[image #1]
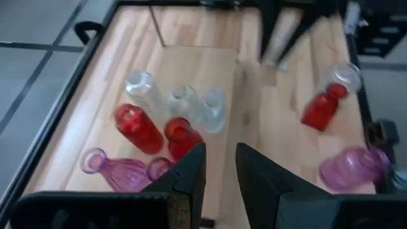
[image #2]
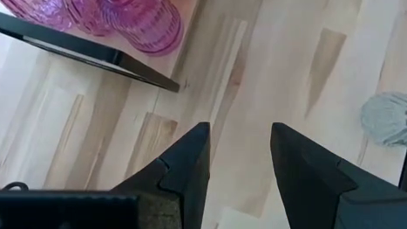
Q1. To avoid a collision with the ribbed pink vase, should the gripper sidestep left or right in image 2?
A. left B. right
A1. B

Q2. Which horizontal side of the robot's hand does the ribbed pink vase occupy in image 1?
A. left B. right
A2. B

